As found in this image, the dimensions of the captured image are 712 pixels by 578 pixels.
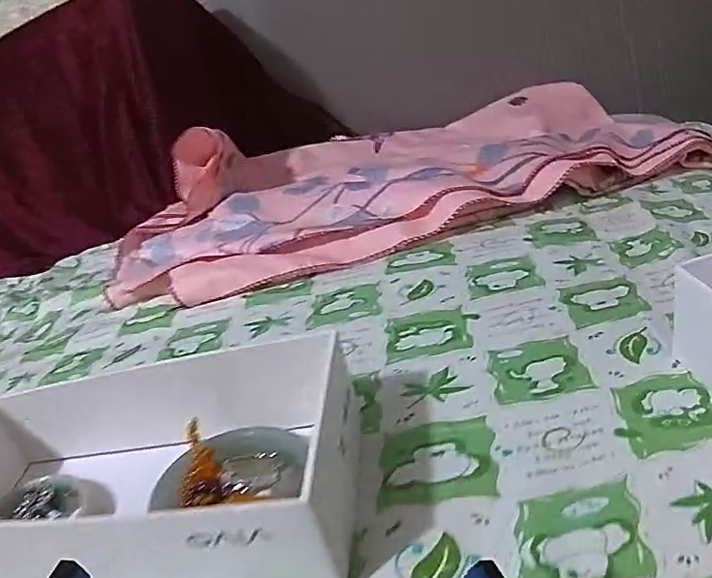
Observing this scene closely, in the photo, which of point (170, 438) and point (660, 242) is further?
point (660, 242)

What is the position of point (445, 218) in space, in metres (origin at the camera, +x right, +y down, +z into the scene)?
(0.061, -0.049, 0.405)

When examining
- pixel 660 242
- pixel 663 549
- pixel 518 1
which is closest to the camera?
pixel 663 549

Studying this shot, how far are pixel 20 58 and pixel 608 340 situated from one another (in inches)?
24.60

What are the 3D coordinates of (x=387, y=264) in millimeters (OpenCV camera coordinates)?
(21, -16, 387)

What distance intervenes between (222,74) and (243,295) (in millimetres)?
392

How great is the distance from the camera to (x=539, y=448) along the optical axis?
20.7 cm

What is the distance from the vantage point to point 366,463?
0.222 metres

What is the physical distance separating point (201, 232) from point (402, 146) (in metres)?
0.296

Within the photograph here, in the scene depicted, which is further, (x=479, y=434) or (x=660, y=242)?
(x=660, y=242)

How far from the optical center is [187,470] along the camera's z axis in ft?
0.730

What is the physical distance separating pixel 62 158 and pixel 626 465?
61.6 cm

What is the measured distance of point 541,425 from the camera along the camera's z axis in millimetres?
218

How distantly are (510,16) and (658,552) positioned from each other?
70.0 centimetres

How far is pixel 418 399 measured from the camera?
0.828 ft

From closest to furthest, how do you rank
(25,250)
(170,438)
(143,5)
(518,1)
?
(170,438)
(143,5)
(25,250)
(518,1)

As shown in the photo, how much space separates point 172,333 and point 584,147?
34.4 cm

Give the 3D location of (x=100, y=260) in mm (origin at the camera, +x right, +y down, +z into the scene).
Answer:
(-255, -36, 565)

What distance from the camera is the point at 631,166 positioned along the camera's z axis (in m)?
0.440

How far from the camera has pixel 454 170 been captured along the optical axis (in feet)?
1.621

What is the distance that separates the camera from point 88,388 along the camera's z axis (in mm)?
250

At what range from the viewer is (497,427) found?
0.223 m

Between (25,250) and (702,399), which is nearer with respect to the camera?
(702,399)
